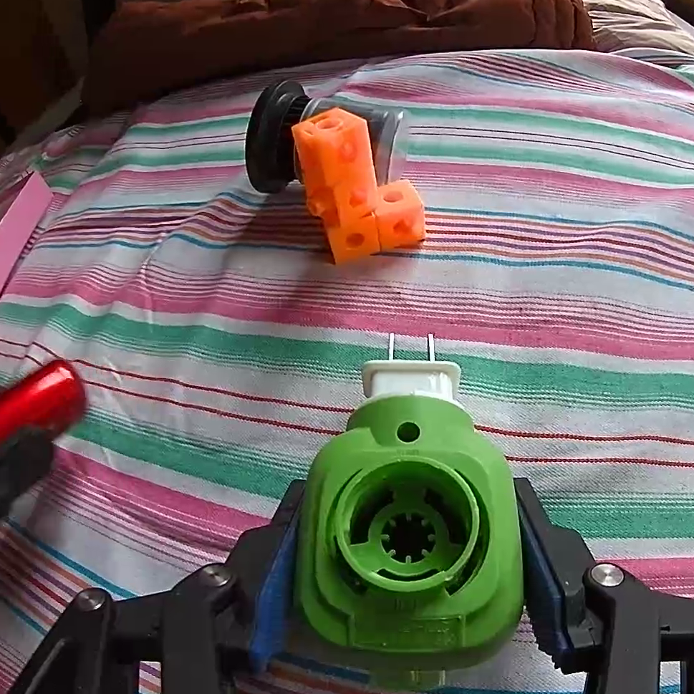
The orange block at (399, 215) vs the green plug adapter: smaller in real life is the orange block.
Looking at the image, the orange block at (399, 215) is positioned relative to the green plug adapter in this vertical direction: up.
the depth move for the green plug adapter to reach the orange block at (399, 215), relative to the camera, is farther
